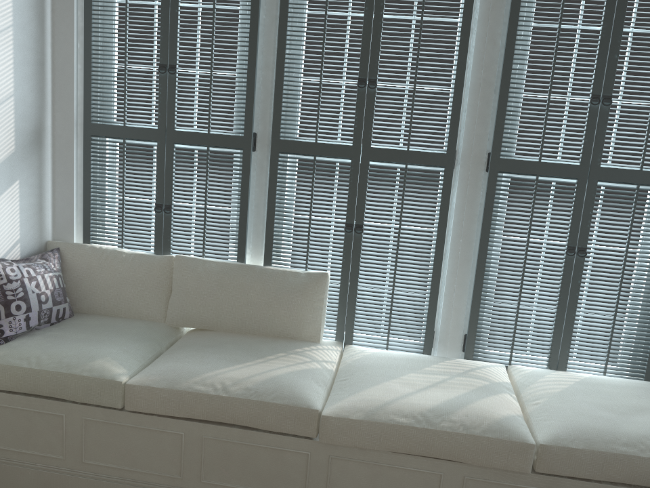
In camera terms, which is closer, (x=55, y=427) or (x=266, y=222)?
(x=55, y=427)

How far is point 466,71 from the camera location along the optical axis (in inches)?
108

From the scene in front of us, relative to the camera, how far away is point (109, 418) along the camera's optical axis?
239cm

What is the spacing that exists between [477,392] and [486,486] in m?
0.36

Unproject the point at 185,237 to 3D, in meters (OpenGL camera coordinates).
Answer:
(-0.70, 0.03, -3.01)

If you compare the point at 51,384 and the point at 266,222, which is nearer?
the point at 51,384

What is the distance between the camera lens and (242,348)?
106 inches

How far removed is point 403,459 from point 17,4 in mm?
2533

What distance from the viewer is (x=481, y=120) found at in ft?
9.02

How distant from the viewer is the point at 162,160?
2949mm

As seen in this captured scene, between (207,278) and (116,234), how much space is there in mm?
561

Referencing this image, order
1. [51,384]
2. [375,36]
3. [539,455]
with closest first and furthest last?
1. [539,455]
2. [51,384]
3. [375,36]

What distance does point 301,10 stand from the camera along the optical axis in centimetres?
279

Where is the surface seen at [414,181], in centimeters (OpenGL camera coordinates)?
(41, 29, -280)

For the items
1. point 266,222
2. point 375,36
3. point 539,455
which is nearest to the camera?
point 539,455

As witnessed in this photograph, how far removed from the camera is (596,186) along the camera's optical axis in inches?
105

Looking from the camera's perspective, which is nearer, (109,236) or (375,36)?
(375,36)

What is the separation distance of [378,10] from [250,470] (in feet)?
6.64

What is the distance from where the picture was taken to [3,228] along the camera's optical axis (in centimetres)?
274

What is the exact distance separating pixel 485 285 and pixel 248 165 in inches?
49.7

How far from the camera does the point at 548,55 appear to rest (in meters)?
2.61

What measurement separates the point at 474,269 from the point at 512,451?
96 cm

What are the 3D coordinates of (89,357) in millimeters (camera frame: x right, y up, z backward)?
(-966, -466, -2466)
